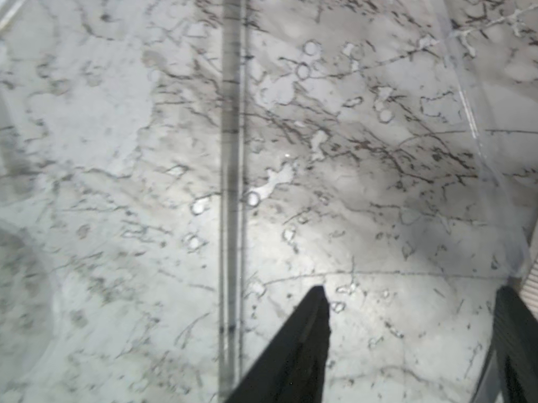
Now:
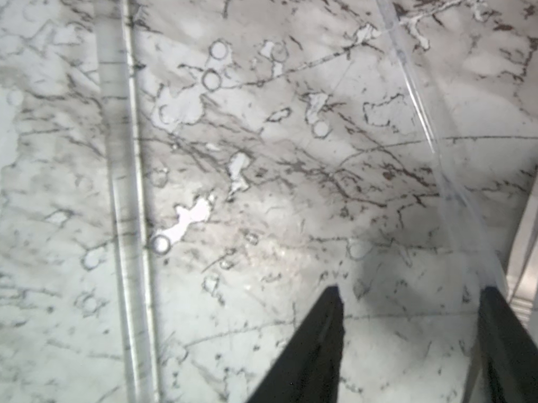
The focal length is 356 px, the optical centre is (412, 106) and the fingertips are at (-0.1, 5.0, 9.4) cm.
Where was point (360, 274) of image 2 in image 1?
[408, 237]
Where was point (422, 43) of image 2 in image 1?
[471, 52]
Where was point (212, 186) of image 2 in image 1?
[297, 155]
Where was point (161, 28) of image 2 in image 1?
[268, 28]
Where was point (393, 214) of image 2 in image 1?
[438, 189]
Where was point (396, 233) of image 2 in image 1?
[440, 205]
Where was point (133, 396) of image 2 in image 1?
[222, 320]
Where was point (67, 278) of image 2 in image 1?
[179, 220]
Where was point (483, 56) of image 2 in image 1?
[520, 65]
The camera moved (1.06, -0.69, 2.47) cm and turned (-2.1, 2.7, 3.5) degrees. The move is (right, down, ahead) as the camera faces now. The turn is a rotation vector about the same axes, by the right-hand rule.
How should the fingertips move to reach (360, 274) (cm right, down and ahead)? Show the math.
In image 1: (408, 237)
Lens distortion: small
With the camera's turn undone = (408, 237) rotated by (2.1, -2.7, -3.5) degrees = (399, 223)
Parallax in y = 223 - 274 = -51 px
Pixels from centre = 223 - 106 = 117 px
Depth = (focal length × move down - pixels from centre × move ahead) / parallax = (356 × (-0.69) - 117 × 2.47) / (-51) = (-245.64 - 288.99) / (-51) = -534.63 / (-51) = 10.5 cm
Right of the camera ≈ -1.5 cm
Down from the camera ≈ 4.7 cm
Offset = (right, down, depth) - fingertips = (-1.5, 4.7, 10.5) - (-0.1, 5.0, 9.4) = (-1.4, -0.3, 1.1) cm
Between the fingers? maybe
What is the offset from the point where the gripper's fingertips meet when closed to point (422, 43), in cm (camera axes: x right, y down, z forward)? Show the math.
In image 1: (471, 52)
Lens distortion: small
With the camera's turn undone = (471, 52) rotated by (2.1, -2.7, -3.5) degrees = (450, 36)
Parallax in x = 450 - 422 = 28 px
Pixels from centre = 450 - 412 = 38 px
Depth = (focal length × move right - pixels from centre × move ahead) / parallax = (356 × 1.06 - 38 × 2.47) / 28 = (377.36 - 93.86) / 28 = 283.5 / 28 = 10.1 cm
Right of the camera = (x - centre x) × depth / focal length = (422 - 412) × 10.1 / 356 = 0.3 cm
Down from the camera = (y - centre y) × depth / focal length = (43 - 106) × 10.1 / 356 = -1.8 cm
Offset = (right, down, depth) - fingertips = (0.3, -1.8, 10.1) - (-0.1, 5.0, 9.4) = (0.4, -6.8, 0.7) cm
Between the fingers? no
